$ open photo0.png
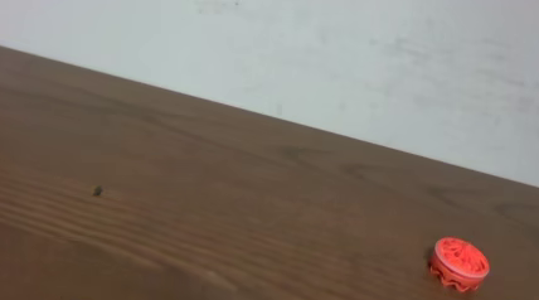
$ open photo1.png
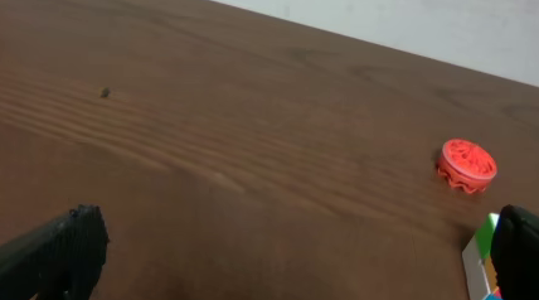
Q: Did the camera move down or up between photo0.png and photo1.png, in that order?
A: down
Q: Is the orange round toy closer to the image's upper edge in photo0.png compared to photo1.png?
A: no
